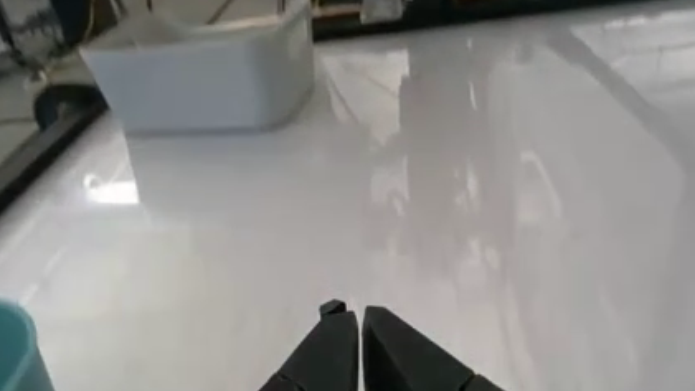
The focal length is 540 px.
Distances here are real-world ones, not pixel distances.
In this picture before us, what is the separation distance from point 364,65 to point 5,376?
0.457 metres

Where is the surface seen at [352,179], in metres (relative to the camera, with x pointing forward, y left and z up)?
(0.382, -0.003, 0.011)

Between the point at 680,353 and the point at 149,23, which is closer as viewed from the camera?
the point at 680,353

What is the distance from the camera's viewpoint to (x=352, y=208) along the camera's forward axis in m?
0.350

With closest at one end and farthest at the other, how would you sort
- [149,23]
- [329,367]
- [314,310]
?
1. [329,367]
2. [314,310]
3. [149,23]

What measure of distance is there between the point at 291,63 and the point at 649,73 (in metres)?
0.298

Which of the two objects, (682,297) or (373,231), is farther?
(373,231)

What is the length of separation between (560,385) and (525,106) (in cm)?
27.4

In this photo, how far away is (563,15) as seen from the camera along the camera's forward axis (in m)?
0.612

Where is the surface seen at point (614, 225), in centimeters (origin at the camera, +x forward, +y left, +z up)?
(30.1, -14.6, -1.7)

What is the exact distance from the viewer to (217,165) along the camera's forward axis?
428 millimetres

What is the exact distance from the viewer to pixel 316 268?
0.302 metres

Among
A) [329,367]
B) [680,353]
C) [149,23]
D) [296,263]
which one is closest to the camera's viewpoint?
[329,367]

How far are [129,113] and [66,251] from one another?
7.03 inches

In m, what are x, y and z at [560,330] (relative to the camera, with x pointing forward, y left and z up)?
(0.242, -0.095, -0.061)

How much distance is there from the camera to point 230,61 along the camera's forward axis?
436mm

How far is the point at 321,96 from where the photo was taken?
1.698 feet

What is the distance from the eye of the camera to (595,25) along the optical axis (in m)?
0.574

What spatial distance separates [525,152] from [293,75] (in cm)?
21.4

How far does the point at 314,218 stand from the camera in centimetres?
34.6

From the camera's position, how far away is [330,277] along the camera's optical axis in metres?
0.294

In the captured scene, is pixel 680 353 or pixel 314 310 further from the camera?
pixel 314 310

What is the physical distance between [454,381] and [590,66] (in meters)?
0.481
